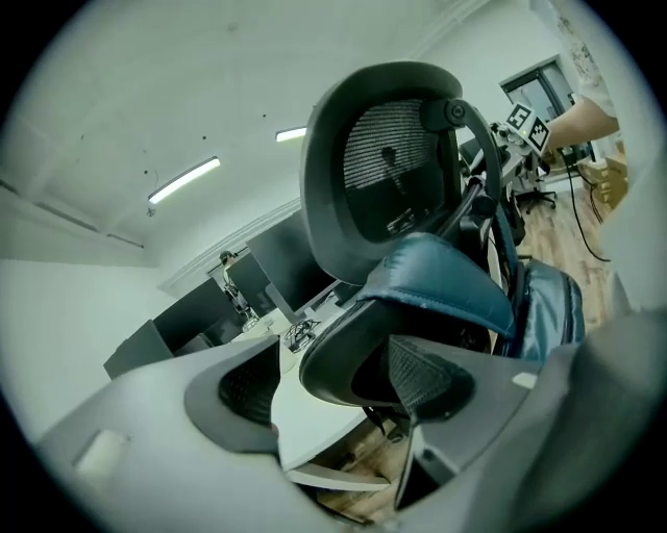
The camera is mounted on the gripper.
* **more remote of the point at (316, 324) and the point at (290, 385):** point at (316, 324)
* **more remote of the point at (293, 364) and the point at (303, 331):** point at (303, 331)
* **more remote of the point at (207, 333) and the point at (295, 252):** point at (207, 333)
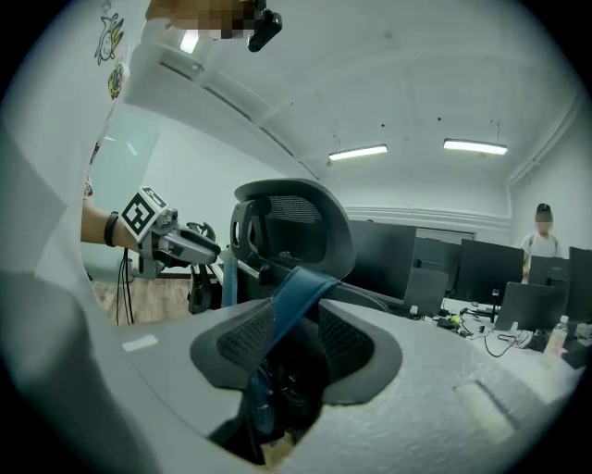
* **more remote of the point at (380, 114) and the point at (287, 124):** point at (287, 124)
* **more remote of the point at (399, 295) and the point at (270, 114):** point at (270, 114)
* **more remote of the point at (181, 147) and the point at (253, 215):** point at (181, 147)
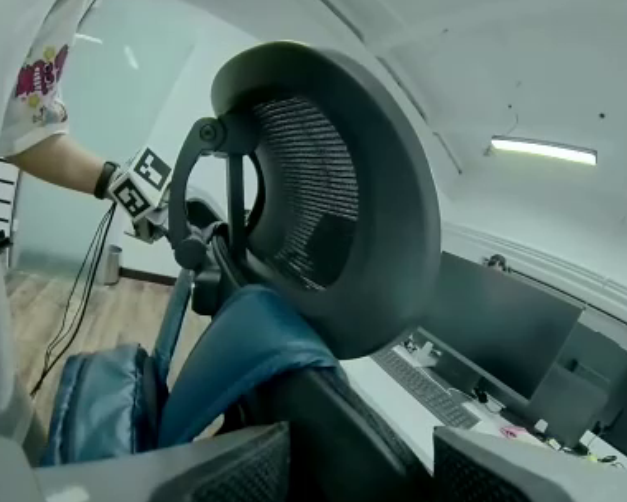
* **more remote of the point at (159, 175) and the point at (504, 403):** point at (504, 403)
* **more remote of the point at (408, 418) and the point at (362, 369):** point at (362, 369)
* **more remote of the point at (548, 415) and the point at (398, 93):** point at (398, 93)
